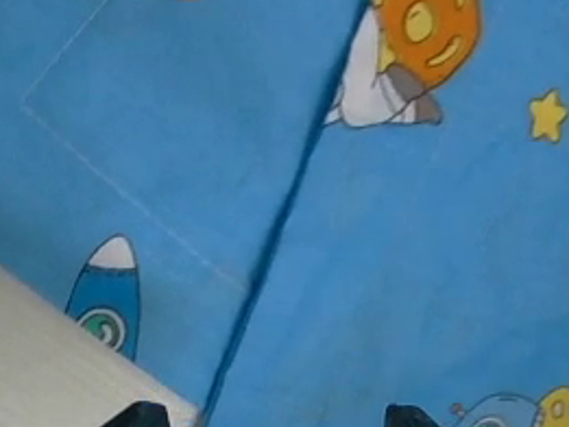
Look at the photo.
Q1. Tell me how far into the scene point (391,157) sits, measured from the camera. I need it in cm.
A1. 19.8

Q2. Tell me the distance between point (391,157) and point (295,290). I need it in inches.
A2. 1.5

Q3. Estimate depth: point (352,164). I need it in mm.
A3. 195

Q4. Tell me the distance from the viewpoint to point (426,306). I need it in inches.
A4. 8.3

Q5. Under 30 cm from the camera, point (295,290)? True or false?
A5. true

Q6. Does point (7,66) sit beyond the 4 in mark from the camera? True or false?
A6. true

